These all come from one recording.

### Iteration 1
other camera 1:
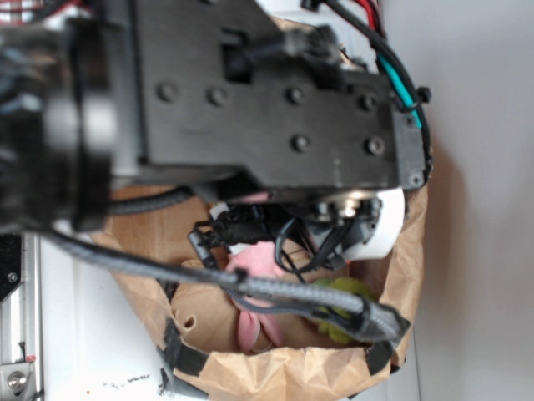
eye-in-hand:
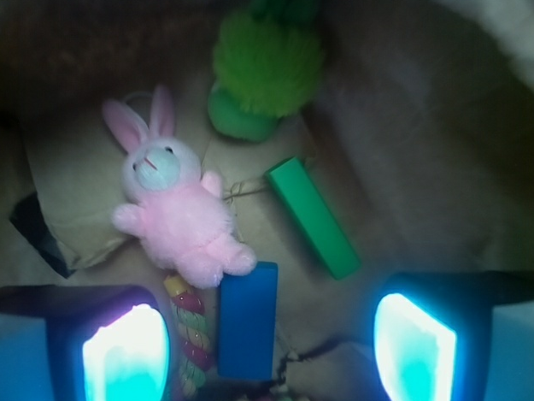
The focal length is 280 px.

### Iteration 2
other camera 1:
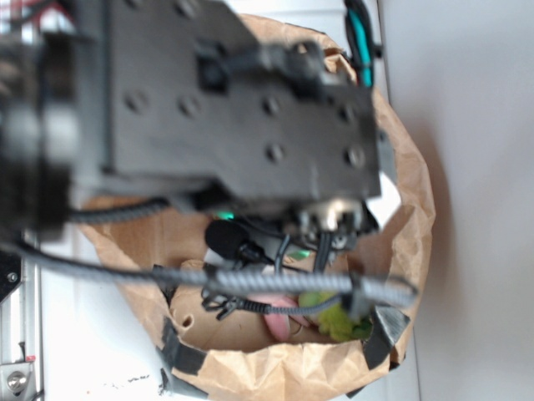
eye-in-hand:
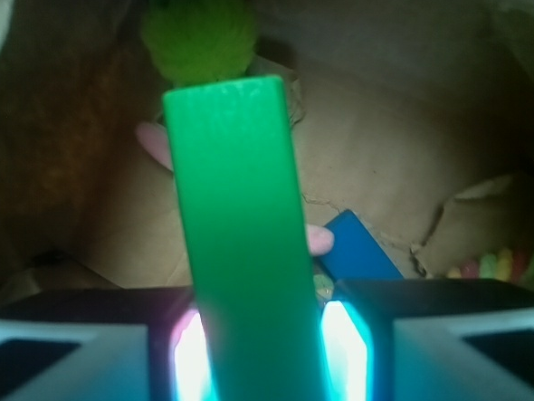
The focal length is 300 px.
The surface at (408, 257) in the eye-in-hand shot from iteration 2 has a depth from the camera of 17.7 centimeters.
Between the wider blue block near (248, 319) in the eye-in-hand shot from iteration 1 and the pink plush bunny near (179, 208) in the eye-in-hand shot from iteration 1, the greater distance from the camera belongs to the wider blue block.
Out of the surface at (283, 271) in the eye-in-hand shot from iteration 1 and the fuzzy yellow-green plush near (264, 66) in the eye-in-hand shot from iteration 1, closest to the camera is the fuzzy yellow-green plush near (264, 66) in the eye-in-hand shot from iteration 1.
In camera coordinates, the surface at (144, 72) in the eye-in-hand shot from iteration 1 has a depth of 16.4 centimeters.
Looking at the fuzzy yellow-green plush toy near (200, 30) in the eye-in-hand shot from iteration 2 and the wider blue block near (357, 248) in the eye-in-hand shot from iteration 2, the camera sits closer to the fuzzy yellow-green plush toy.
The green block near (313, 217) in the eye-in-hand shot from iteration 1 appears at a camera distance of 13.9 centimeters.
